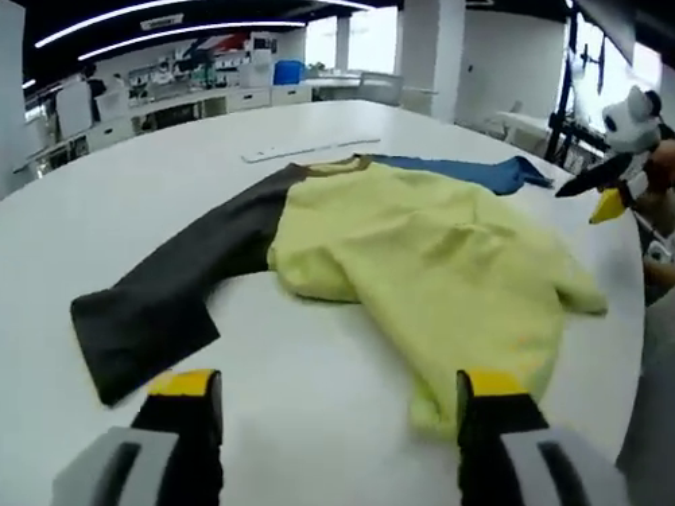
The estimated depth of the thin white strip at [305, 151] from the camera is 49.3 cm.
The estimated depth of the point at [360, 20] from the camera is 458.4 cm.
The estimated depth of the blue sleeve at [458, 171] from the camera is 44.4 cm.
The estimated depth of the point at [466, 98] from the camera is 423.5 cm.
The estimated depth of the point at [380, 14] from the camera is 419.2 cm.
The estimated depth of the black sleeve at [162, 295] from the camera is 17.9 cm.
